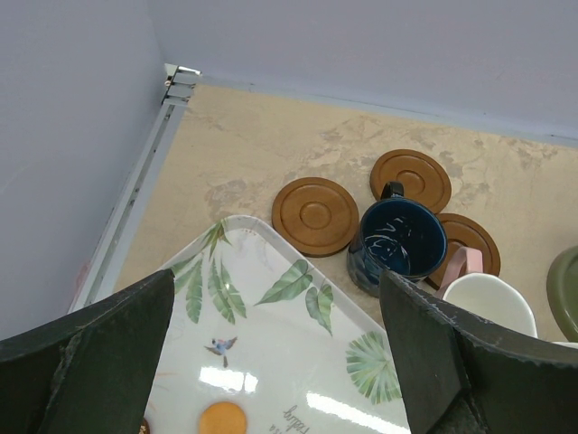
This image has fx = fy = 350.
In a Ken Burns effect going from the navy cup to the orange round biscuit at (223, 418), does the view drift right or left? Left
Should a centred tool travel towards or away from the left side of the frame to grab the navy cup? Away from
